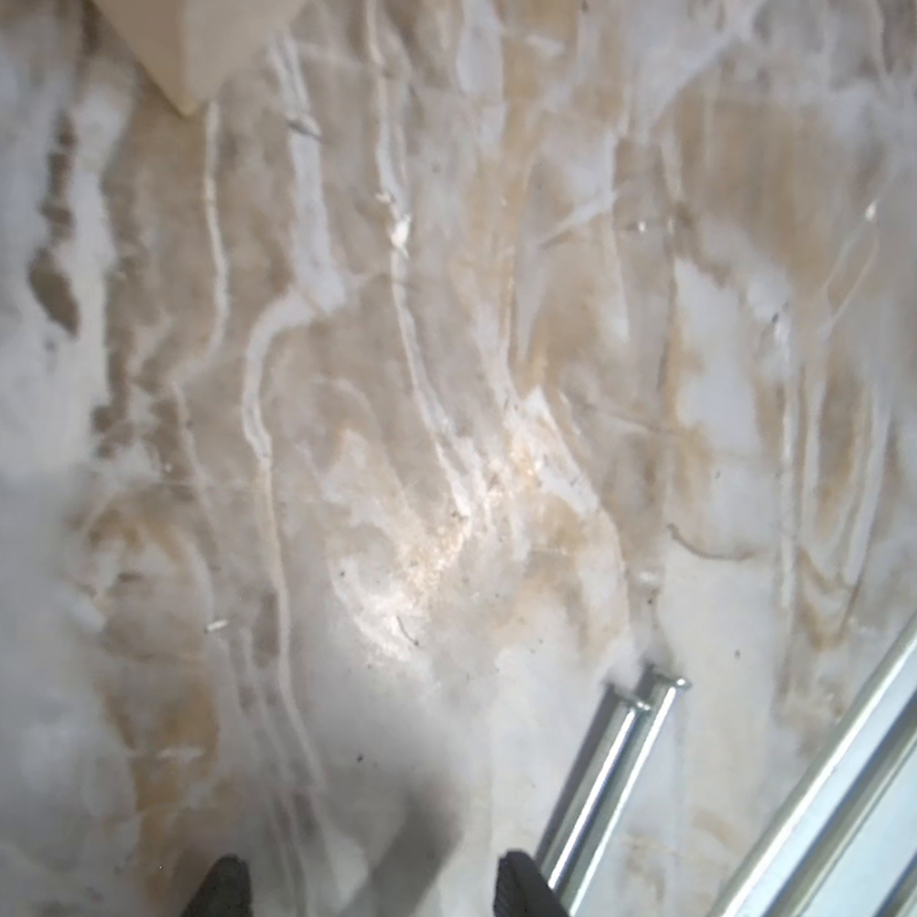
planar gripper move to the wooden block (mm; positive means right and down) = (-20, -105)
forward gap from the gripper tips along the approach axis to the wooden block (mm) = 24
